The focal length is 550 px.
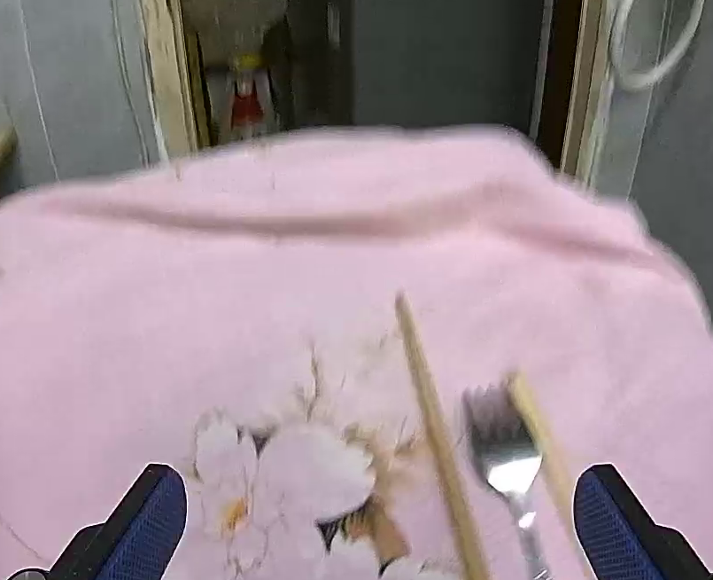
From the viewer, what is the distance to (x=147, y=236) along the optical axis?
0.341 meters

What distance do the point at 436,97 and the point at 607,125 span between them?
0.426 m

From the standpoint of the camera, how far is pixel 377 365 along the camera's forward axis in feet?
0.853

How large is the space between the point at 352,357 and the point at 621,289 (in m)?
0.164

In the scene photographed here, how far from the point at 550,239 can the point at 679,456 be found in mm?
165

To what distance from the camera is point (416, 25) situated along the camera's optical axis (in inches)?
42.00

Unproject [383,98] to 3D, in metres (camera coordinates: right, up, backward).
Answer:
(0.056, 0.422, -1.150)

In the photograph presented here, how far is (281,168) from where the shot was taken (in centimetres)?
38.7

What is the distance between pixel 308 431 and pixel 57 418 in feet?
0.415

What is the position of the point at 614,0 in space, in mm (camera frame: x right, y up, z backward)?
(417, 485, -733)

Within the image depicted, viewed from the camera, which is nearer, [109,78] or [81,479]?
[81,479]

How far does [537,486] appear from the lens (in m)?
0.204

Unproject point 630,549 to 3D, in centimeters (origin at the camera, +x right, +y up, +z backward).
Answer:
(4.6, -4.3, -7.6)

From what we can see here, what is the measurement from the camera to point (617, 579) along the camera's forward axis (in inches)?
3.08

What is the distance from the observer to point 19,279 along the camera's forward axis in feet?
1.027

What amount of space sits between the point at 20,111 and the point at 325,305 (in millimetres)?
602

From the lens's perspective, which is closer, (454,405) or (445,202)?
(454,405)

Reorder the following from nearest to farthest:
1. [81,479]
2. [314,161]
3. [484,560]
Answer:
[484,560]
[81,479]
[314,161]

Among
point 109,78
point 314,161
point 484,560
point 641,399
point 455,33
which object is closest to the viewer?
point 484,560

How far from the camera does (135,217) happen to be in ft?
1.156

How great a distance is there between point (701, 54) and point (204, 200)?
84.4cm

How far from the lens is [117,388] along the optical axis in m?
0.248

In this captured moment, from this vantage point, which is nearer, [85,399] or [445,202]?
[85,399]
